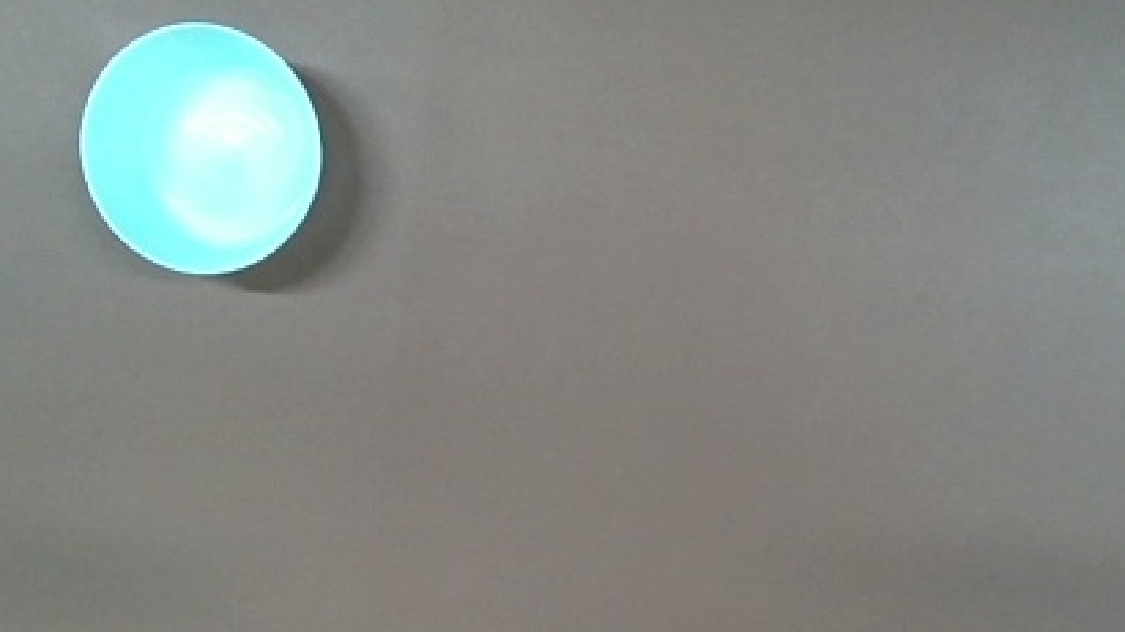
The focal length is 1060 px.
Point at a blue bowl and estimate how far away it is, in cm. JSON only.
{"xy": [203, 149], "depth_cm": 55.5}
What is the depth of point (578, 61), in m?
0.540
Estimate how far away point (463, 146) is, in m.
0.550
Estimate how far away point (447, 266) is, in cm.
55.9
